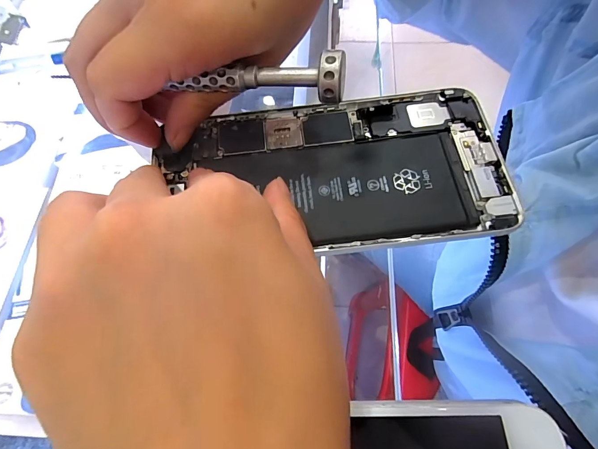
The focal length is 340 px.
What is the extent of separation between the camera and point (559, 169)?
0.184 m

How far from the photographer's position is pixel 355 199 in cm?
14.8

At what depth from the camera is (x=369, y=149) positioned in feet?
0.520

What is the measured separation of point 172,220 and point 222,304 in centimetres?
2.2

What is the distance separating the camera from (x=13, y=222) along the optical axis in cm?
40.7

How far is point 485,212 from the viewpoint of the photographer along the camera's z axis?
14.4 cm

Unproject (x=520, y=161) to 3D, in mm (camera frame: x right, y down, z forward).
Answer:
(138, -39, 213)

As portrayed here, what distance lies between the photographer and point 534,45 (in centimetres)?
22.8

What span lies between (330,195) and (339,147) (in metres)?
0.025

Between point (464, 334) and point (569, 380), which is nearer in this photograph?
point (569, 380)

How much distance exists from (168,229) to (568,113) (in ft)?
0.709

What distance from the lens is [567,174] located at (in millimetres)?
182

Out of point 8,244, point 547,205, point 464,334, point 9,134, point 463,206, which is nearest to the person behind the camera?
point 463,206

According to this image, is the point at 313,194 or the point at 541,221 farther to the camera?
the point at 541,221

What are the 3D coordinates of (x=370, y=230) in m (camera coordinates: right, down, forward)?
(0.029, 0.002, 0.141)

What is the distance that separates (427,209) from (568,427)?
10.1cm

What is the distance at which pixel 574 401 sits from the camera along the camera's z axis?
5.53 inches

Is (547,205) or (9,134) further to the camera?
(9,134)

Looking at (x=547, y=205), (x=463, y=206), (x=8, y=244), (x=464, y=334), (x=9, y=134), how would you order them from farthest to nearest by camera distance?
(x=9, y=134), (x=8, y=244), (x=464, y=334), (x=547, y=205), (x=463, y=206)

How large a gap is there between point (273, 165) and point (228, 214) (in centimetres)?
8.3

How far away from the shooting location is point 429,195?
0.485 ft

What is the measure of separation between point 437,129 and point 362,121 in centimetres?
3.5

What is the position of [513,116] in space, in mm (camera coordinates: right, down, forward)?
(139, -70, 223)
